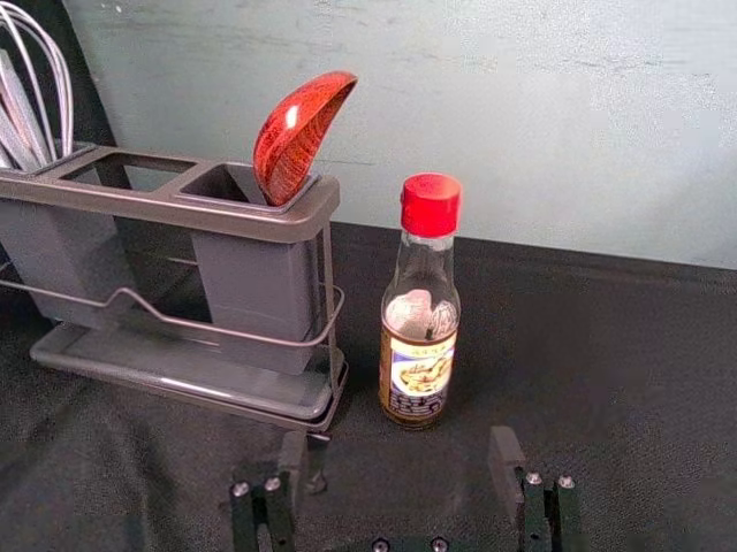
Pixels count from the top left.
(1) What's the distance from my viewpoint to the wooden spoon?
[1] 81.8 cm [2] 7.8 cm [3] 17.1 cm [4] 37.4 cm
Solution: [3]
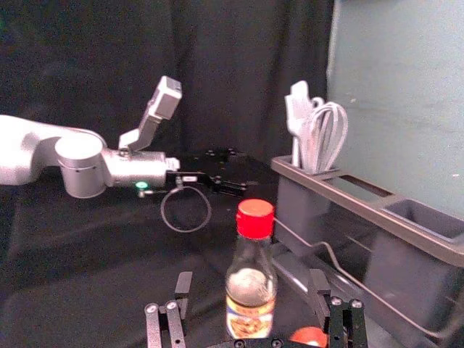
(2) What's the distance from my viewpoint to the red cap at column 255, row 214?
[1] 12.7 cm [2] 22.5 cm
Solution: [2]
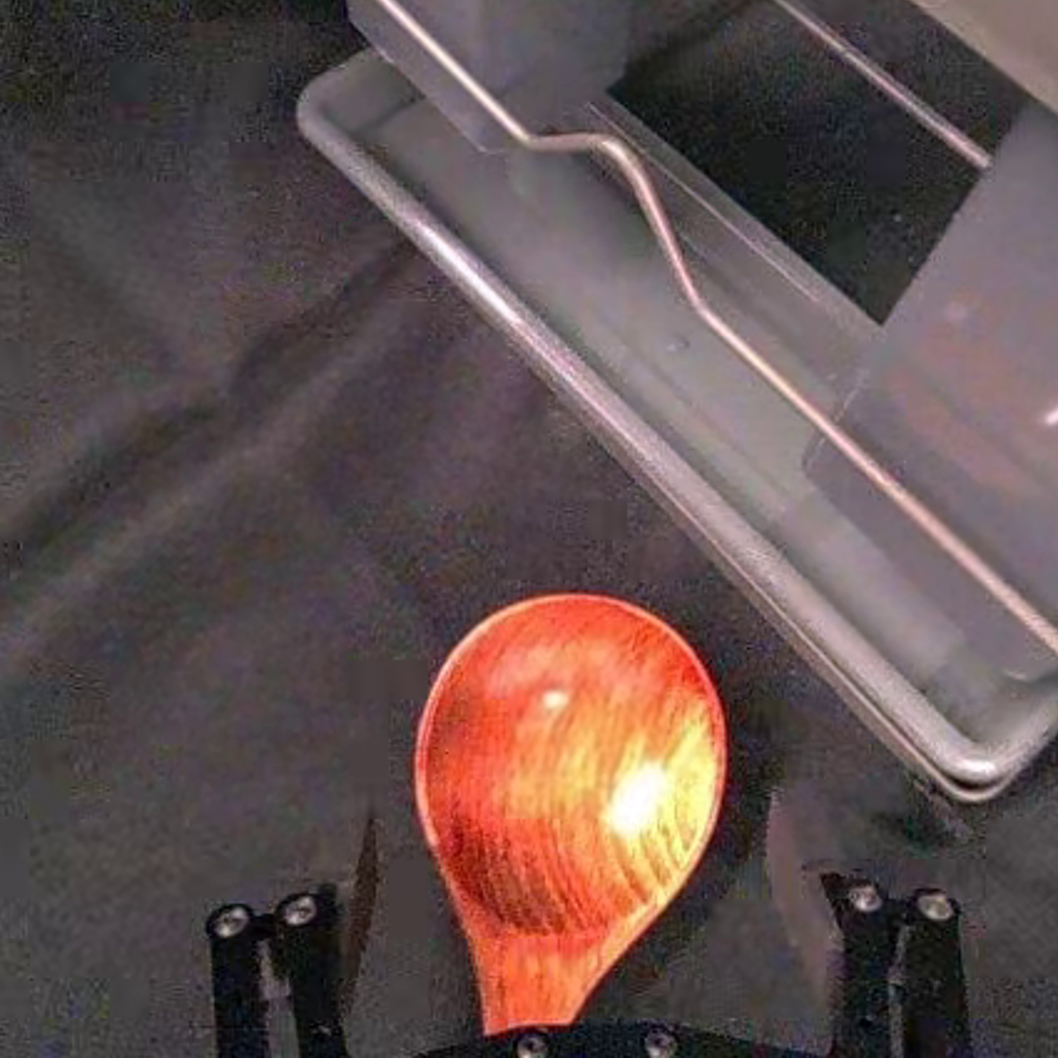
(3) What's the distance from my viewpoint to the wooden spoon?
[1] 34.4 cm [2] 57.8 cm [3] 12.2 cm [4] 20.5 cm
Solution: [4]
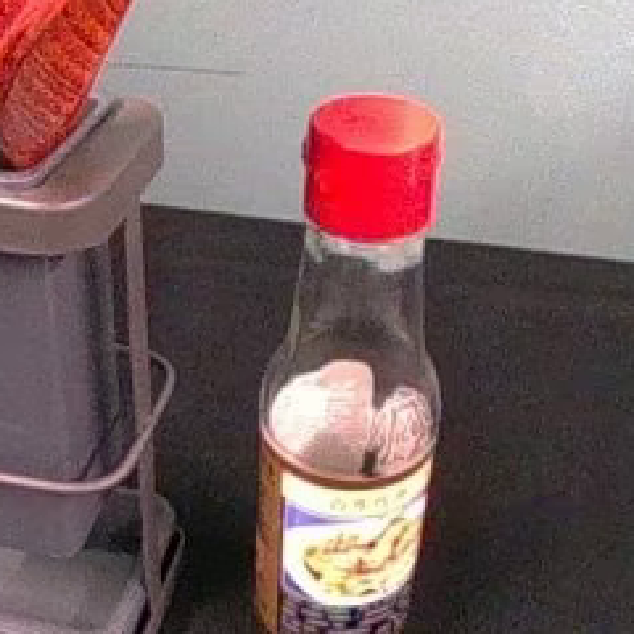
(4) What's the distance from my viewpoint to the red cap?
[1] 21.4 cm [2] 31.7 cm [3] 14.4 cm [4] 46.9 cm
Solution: [1]
